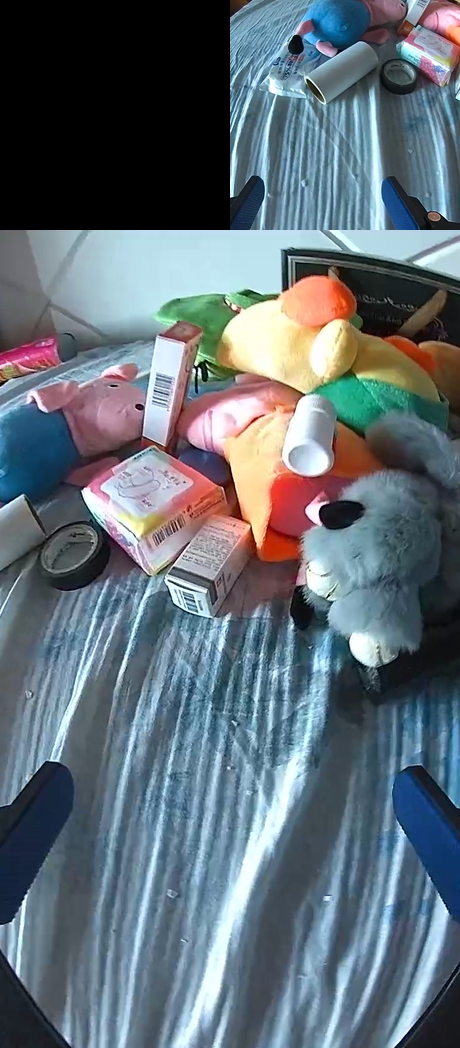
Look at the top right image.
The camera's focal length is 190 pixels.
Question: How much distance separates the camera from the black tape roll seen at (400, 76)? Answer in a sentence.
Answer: The estimated depth of the black tape roll seen at (400, 76) from the camera is 251 mm.

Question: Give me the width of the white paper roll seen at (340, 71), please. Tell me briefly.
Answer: The white paper roll seen at (340, 71) measures 45 mm across.

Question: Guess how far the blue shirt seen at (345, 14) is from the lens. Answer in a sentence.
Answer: The camera is separated from the blue shirt seen at (345, 14) by 231 mm.

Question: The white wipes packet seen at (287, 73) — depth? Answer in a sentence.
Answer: The white wipes packet seen at (287, 73) sits 260 mm from the camera.

